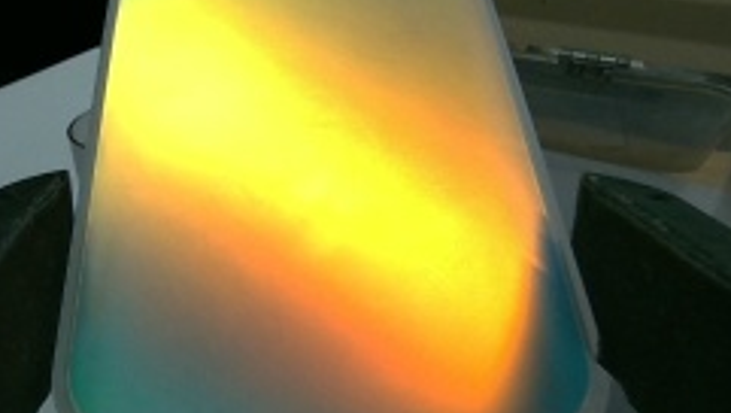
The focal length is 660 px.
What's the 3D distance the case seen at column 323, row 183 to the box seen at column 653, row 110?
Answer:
24.9 cm
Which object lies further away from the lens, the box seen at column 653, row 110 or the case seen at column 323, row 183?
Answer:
the box
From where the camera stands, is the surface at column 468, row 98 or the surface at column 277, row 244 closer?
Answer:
the surface at column 277, row 244
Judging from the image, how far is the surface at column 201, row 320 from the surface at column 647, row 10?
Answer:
142.3 cm
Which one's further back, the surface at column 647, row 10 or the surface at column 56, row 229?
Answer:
the surface at column 647, row 10
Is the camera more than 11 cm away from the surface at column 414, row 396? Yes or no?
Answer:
no
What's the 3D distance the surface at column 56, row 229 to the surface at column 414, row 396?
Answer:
5.1 cm
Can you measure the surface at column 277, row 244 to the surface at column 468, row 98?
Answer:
4.5 cm
